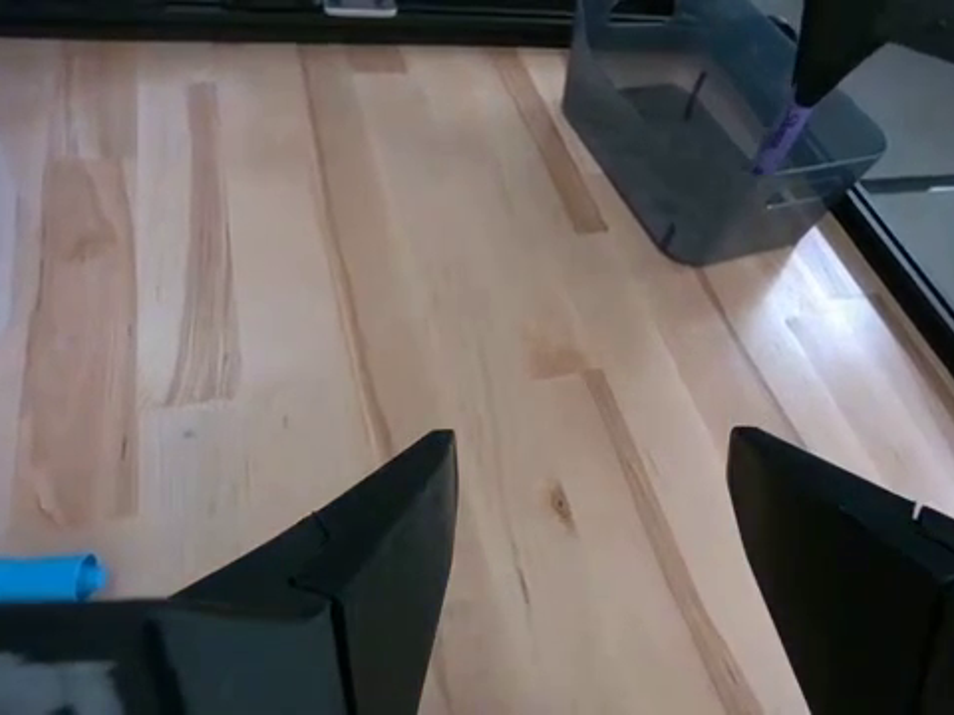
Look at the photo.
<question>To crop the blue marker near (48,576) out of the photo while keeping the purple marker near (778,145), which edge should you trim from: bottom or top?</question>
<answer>bottom</answer>
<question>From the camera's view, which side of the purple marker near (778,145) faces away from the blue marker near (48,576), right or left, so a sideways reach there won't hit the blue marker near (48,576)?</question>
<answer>right</answer>
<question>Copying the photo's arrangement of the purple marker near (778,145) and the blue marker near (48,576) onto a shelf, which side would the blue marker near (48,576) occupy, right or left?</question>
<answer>left</answer>
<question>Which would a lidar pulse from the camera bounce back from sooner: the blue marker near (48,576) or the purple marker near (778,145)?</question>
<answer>the blue marker</answer>
